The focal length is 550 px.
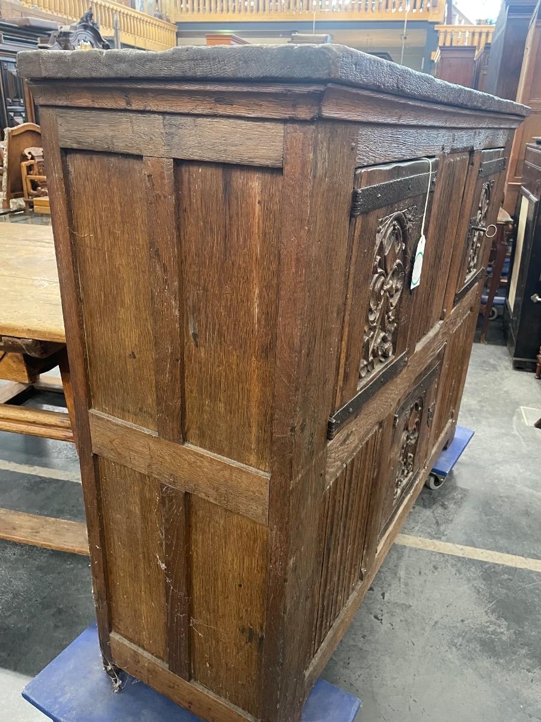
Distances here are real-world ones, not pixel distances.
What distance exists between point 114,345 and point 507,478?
8.53 ft

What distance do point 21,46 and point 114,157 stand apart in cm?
960

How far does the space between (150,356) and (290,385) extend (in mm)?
373

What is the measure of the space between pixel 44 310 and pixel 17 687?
4.33ft

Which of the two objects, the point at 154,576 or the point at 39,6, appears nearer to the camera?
the point at 154,576

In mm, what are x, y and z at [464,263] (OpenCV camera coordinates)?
(817, -409, 2326)

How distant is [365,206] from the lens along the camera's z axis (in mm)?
1100

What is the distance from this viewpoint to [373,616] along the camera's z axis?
2.20 metres

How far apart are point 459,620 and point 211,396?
1.65m

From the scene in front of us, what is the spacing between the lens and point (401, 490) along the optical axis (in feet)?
7.28

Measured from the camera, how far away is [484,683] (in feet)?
6.33

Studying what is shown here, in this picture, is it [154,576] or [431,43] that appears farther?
[431,43]

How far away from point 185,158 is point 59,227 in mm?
389

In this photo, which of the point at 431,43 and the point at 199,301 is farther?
the point at 431,43

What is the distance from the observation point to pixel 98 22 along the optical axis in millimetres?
11719

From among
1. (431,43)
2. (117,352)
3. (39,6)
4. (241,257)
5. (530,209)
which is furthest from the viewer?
(431,43)

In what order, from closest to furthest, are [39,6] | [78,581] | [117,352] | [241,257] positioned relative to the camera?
[241,257] < [117,352] < [78,581] < [39,6]

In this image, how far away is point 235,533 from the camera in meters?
1.24

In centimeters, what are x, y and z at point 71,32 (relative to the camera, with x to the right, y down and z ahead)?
(-195, -321, 540)

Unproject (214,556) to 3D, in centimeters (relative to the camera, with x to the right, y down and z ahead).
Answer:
(-13, 46, 131)

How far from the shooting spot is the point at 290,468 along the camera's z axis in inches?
42.9

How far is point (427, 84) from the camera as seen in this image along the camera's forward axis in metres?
1.16

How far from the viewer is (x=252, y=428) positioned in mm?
1134
